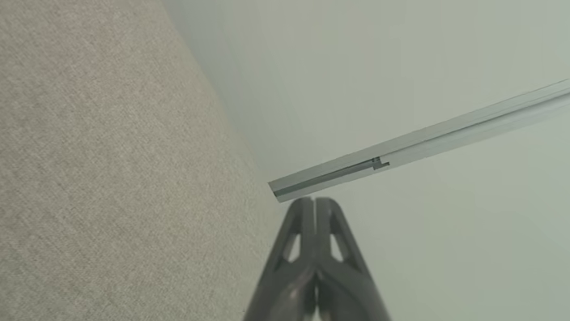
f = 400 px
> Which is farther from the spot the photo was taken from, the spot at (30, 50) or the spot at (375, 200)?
the spot at (375, 200)
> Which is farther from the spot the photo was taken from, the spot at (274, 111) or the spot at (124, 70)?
the spot at (274, 111)
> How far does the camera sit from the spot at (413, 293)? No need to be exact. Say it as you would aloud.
one hundred one centimetres
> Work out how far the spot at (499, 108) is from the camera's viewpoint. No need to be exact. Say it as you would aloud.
seventy-four centimetres
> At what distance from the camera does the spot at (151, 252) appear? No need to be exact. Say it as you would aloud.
twenty-five centimetres
